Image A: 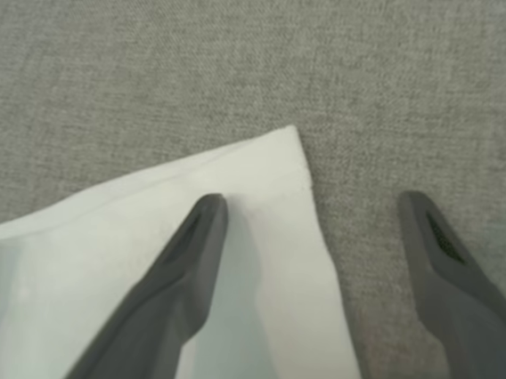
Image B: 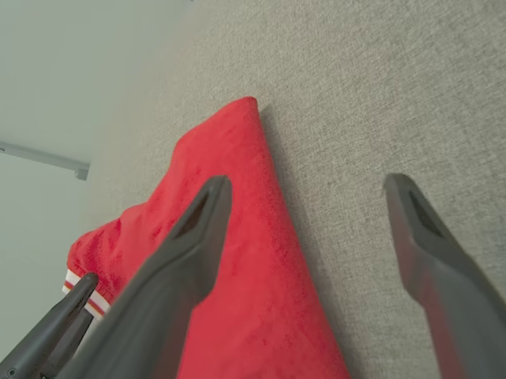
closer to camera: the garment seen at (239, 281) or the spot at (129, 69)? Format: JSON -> {"result": "garment seen at (239, 281)"}
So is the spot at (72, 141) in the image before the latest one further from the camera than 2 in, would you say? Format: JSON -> {"result": true}
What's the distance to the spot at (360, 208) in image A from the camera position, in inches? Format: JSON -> {"result_in": 3.6}
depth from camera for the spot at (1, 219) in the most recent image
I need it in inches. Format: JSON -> {"result_in": 51.6}
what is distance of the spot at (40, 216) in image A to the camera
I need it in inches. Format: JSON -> {"result_in": 4.9}
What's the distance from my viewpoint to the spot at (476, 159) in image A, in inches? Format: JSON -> {"result_in": 3.4}
